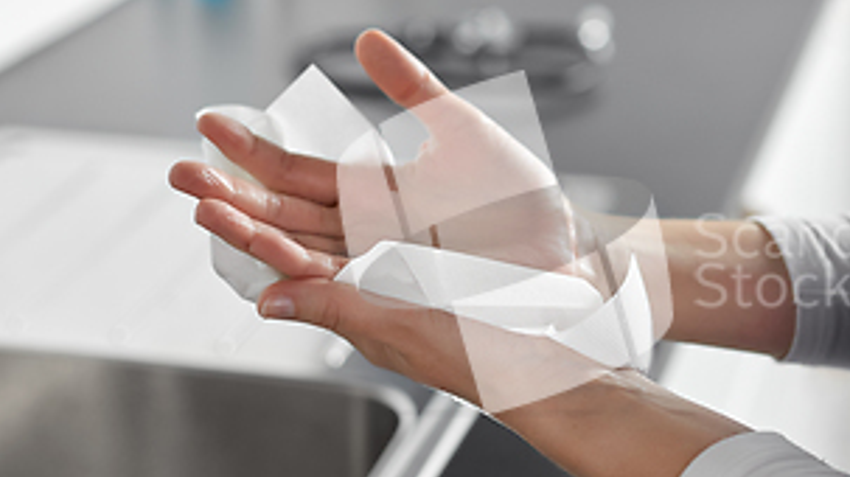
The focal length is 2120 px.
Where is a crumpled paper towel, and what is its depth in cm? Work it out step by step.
Pixel: (430, 265)
Edges: (211, 108), (649, 354)
Apparent span = √((649 - 211)² + (354 - 108)²) = 502 px
Actual span ≈ 20.0 cm
Depth = focal length · actual span / apparent span = 2120 · 20.0 / 502 = 84.5 cm
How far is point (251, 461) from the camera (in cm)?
102.9
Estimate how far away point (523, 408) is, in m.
0.792
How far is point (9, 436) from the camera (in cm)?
104.1
